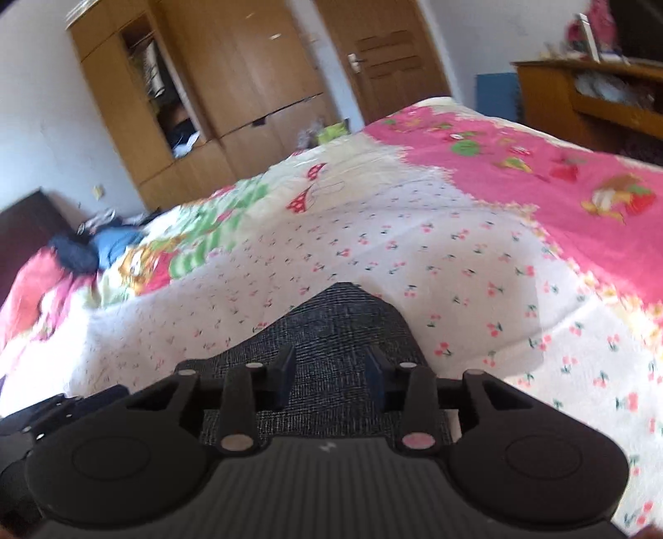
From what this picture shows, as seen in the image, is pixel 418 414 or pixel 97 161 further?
pixel 97 161

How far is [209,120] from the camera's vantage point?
1.93m

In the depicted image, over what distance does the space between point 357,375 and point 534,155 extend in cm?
52.0

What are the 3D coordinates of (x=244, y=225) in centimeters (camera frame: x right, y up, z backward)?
(-17.3, 10.9, -61.2)

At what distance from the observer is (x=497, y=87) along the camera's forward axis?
5.287 feet

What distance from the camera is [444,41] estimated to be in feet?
6.80

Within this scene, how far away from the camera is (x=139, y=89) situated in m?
1.72

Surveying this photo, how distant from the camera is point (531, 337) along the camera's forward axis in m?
0.19

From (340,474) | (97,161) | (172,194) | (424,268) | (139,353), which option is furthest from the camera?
(172,194)

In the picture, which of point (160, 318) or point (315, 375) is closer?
point (315, 375)

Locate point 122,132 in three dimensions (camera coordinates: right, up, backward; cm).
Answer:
(-169.8, 120.5, -189.2)

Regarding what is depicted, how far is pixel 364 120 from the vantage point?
254.0 cm

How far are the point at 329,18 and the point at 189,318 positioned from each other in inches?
112.37

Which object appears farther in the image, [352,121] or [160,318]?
[352,121]

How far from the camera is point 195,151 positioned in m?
2.07

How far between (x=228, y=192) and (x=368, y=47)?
219.0 centimetres

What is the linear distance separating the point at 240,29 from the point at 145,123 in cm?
103.9

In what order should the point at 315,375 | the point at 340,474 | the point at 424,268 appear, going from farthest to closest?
the point at 424,268
the point at 315,375
the point at 340,474

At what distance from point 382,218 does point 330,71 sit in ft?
8.43

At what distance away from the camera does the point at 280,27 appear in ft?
5.28

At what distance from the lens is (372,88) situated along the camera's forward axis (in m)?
2.38

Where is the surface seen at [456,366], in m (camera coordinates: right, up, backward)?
(0.093, -0.063, -0.198)

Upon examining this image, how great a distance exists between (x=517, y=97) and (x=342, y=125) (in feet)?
4.09
